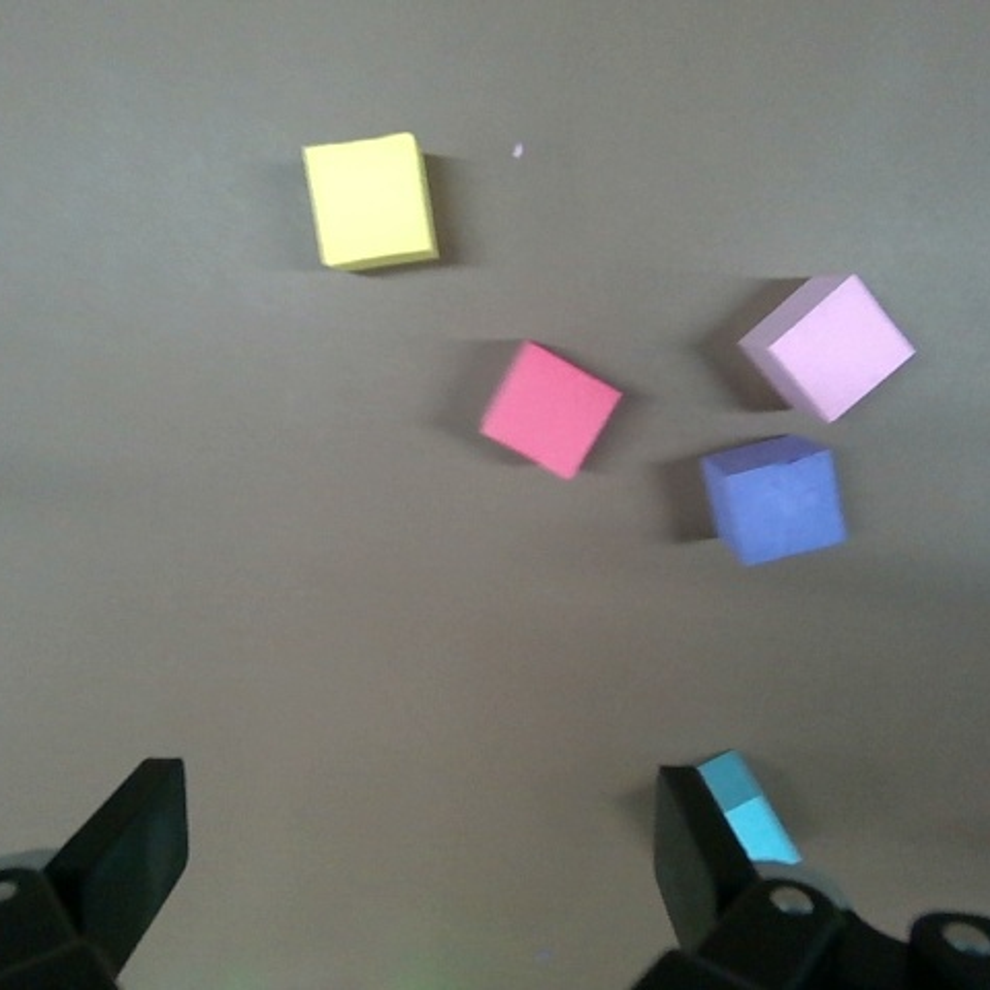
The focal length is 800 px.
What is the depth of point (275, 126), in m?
0.492
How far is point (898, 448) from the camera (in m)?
0.529
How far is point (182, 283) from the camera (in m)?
0.515
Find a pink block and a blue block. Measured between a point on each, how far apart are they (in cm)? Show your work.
Pink block: pixel (551, 411), depth ≈ 47.2 cm
Blue block: pixel (776, 500), depth ≈ 48.0 cm
Gap across the image ≈ 14.6 cm
Depth gap = 48.0 − 47.2 = 0.8 cm
Total distance = √(gap across the image² + depth gap²) = √(14.6² + 0.8²) = 14.6 cm
